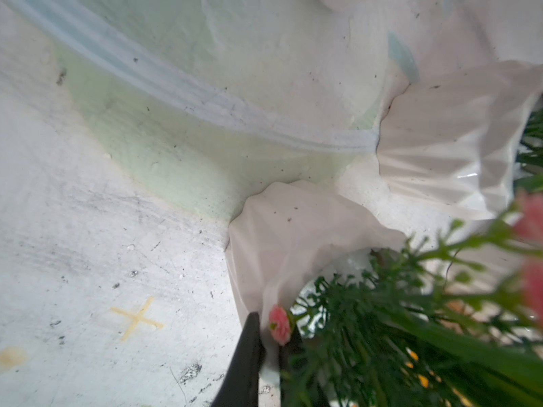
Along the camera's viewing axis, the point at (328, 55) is 14.6 centimeters out.
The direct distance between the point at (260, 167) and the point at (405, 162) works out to 9.5 centimeters.
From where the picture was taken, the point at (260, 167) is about 15.0 centimeters away.
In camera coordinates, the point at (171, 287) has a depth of 14.8 centimeters.
